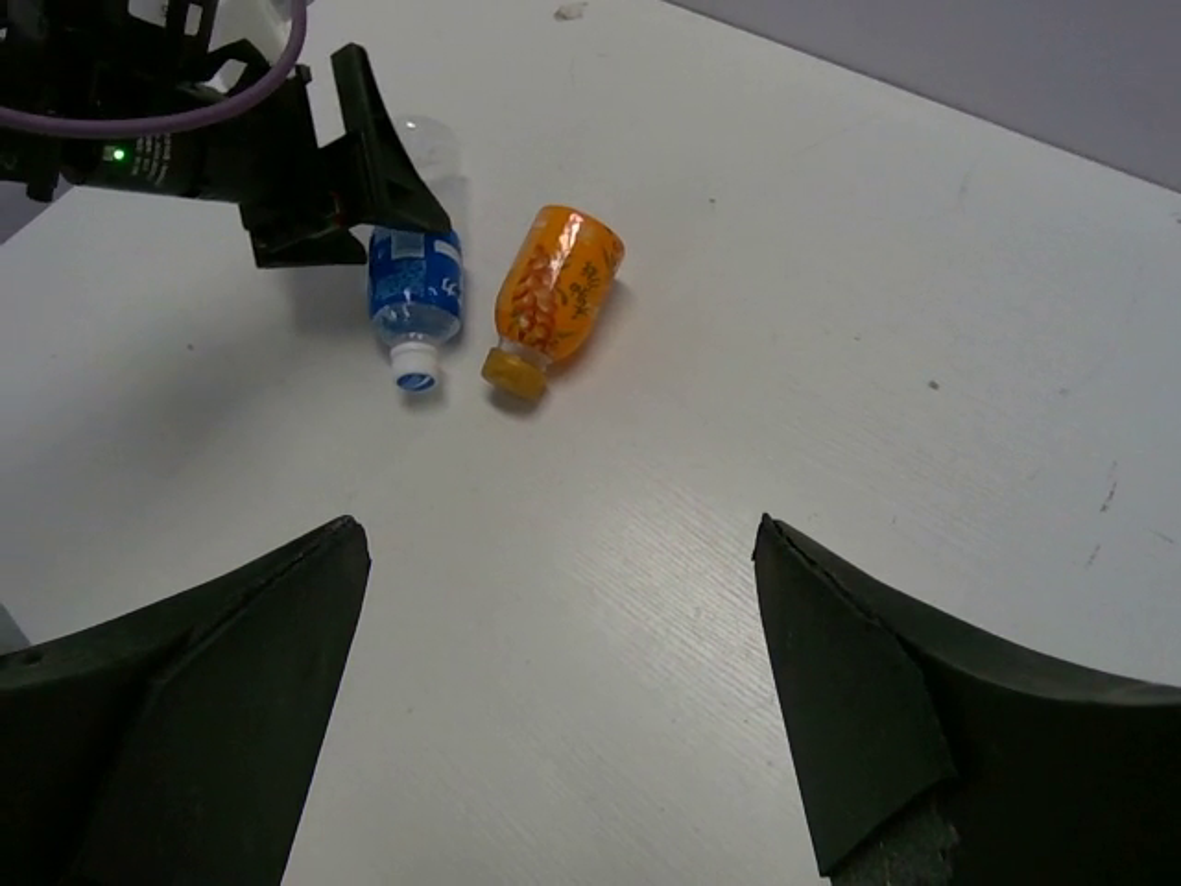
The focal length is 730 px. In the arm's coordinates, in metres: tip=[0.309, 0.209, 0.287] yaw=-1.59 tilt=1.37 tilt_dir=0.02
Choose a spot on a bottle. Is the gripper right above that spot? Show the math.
Bottle: at (560, 281)
Going straight down, the gripper lands at: (654, 717)
Error right in the picture ~ -0.046 m
Error up in the picture ~ 0.243 m
Picture right, in the arm's axes = (cos(yaw), sin(yaw)) = (cos(-1.59), sin(-1.59)) = (-0.019, -1.000)
Picture up, in the arm's axes = (-sin(yaw), cos(yaw)) = (1.000, -0.019)
Move = error right * picture right + error up * picture up = -0.046 * (-0.019, -1.000) + 0.243 * (1.000, -0.019) = (0.244, 0.041) m
Goal = tip + move = (0.309, 0.209) + (0.244, 0.041) = (0.553, 0.250) m
Distance to move = sqrt(0.244**2 + 0.041**2) = 0.247 m
Lined up (within 0.02 m)? 0.247 >= 0.02, so no
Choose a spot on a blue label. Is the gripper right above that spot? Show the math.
Blue label: at (416, 268)
Going straight down, the gripper lands at: (654, 717)
Error right in the picture ~ -0.143 m
Error up in the picture ~ 0.269 m
Picture right, in the arm's axes = (cos(yaw), sin(yaw)) = (cos(-1.59), sin(-1.59)) = (-0.019, -1.000)
Picture up, in the arm's axes = (-sin(yaw), cos(yaw)) = (1.000, -0.019)
Move = error right * picture right + error up * picture up = -0.143 * (-0.019, -1.000) + 0.269 * (1.000, -0.019) = (0.272, 0.138) m
Goal = tip + move = (0.309, 0.209) + (0.272, 0.138) = (0.581, 0.347) m
Distance to move = sqrt(0.272**2 + 0.138**2) = 0.305 m
Lined up (within 0.02 m)? 0.305 >= 0.02, so no
